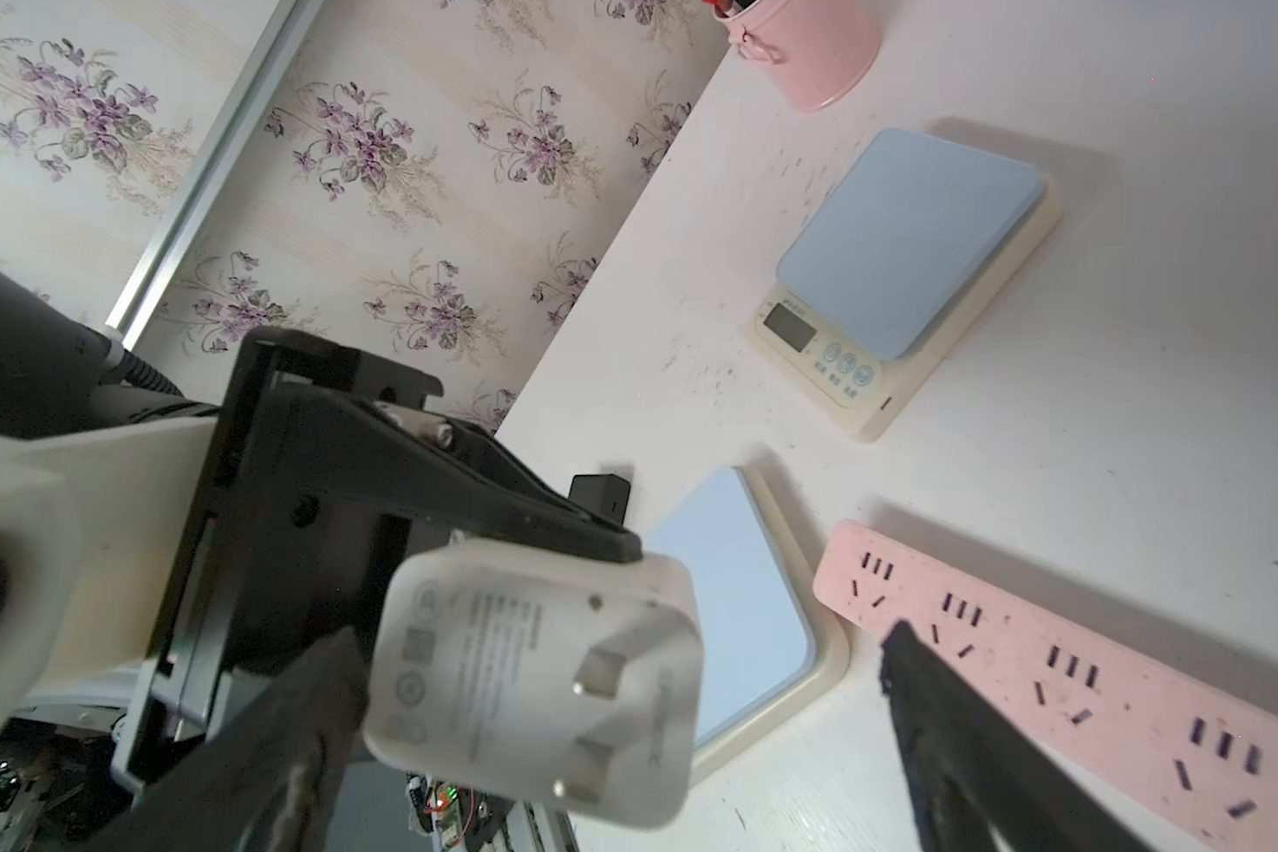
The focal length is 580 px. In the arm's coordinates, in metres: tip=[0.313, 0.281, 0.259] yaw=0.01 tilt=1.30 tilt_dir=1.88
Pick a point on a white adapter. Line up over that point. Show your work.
White adapter: at (538, 681)
Where the gripper would land: (628, 678)
Gap right in the image ≈ -0.012 m
Gap up in the image ≈ 0.000 m
Image right, in the arm's axes = (cos(yaw), sin(yaw)) = (cos(0.01), sin(0.01)) = (1.000, 0.010)
Image up, in the arm's axes = (-sin(yaw), cos(yaw)) = (-0.010, 1.000)
Move = gap right · image right + gap up · image up = -0.012 · (1.000, 0.010) + 0.000 · (-0.010, 1.000) = (-0.012, 0.000) m
Goal = tip + move = (0.313, 0.281) + (-0.012, 0.000) = (0.301, 0.281) m
Length of the move = √((-0.012)² + 0.000²) = 0.012 m
Lined up before moving (within 0.02 m)? 0.012 < 0.02, so yes
